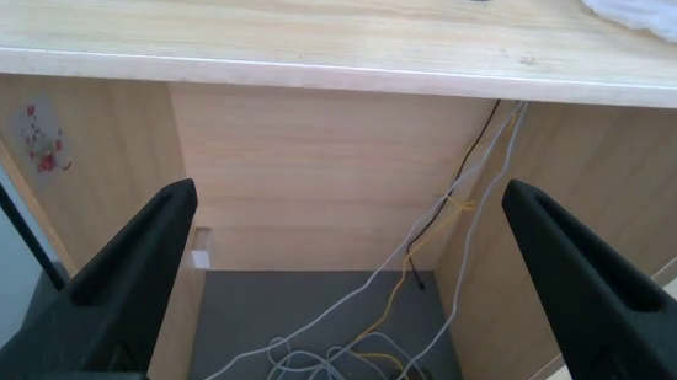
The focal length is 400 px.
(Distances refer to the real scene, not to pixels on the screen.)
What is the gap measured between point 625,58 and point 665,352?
1.289ft

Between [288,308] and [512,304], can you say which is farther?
[288,308]

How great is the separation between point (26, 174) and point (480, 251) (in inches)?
38.41

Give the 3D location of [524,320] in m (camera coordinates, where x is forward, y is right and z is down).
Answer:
(0.899, 0.402, 0.283)

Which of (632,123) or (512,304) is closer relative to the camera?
(632,123)

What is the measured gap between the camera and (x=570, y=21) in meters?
0.446

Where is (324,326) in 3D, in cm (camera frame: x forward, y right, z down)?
(119.4, -4.2, 40.0)

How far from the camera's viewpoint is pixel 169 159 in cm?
83.2

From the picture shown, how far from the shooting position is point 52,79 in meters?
0.423

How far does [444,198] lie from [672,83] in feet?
2.598

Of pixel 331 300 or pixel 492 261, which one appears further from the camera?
pixel 331 300

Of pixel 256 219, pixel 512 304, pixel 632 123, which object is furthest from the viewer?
pixel 256 219

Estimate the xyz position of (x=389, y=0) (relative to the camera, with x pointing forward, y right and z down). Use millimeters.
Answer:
(431, 52, -192)

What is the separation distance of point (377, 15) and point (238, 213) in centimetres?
79.5

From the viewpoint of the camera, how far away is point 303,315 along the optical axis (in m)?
1.208

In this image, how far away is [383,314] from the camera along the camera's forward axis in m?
1.243

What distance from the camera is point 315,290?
1268mm

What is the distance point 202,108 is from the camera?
87.0 cm

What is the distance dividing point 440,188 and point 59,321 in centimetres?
108.5

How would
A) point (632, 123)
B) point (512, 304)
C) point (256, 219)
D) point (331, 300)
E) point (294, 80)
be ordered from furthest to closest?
1. point (331, 300)
2. point (256, 219)
3. point (512, 304)
4. point (632, 123)
5. point (294, 80)

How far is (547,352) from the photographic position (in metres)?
0.825

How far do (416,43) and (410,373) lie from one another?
1015 mm

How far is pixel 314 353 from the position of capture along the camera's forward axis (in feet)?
3.731
